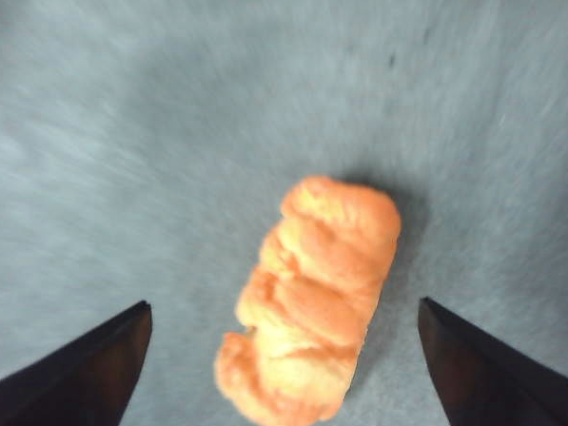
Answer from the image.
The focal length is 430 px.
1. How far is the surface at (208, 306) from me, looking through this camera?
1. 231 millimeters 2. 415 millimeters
1. 231 millimeters
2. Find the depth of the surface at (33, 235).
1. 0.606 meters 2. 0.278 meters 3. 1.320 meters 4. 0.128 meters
2. 0.278 meters
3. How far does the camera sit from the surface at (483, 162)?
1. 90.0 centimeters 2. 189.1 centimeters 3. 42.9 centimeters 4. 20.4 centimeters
4. 20.4 centimeters
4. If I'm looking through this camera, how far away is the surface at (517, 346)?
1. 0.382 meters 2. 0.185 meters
2. 0.185 meters
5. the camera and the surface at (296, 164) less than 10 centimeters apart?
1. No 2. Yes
1. No
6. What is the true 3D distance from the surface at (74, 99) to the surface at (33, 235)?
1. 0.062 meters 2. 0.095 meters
2. 0.095 meters
